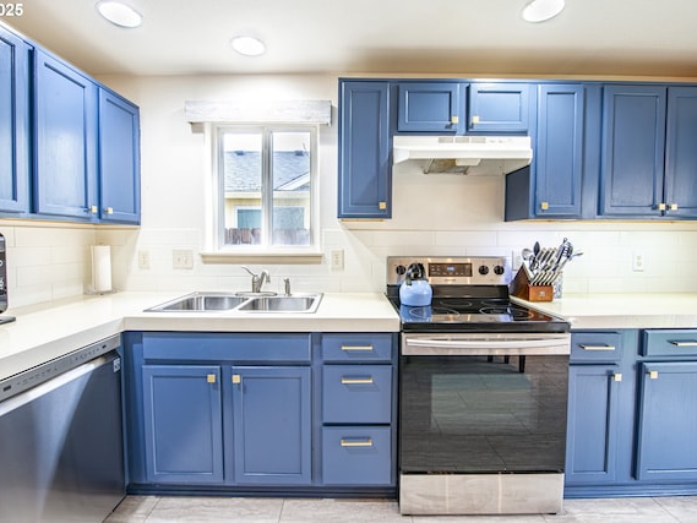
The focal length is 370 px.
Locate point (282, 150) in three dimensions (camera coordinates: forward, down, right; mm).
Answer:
(2464, -729, -430)

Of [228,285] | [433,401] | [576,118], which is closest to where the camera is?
[433,401]

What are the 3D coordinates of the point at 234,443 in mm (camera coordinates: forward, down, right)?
(1764, 851, -529)

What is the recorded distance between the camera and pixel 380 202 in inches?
81.4

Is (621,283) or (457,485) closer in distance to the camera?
(457,485)

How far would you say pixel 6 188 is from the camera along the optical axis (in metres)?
1.47

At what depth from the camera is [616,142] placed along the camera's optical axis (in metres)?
2.01

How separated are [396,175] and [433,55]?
0.69 metres

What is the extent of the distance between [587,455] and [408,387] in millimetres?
938

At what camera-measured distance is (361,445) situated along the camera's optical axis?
1739 millimetres

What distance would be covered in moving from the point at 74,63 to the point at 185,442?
2257 mm

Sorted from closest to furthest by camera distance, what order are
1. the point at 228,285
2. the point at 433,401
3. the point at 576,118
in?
the point at 433,401 → the point at 576,118 → the point at 228,285

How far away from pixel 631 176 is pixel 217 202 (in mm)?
2459

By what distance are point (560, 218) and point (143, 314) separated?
2.19 metres

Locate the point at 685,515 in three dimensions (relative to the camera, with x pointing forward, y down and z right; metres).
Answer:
(1.70, 1.18, 1.57)

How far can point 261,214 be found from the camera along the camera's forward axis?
2.48m

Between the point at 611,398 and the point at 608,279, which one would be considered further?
the point at 608,279

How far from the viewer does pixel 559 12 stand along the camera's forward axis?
168 centimetres

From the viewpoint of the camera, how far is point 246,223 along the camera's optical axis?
2497 mm

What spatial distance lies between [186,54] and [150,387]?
69.8 inches

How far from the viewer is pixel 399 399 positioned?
171 centimetres

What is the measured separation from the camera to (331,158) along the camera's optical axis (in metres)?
2.37

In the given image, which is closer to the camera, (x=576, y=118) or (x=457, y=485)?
(x=457, y=485)
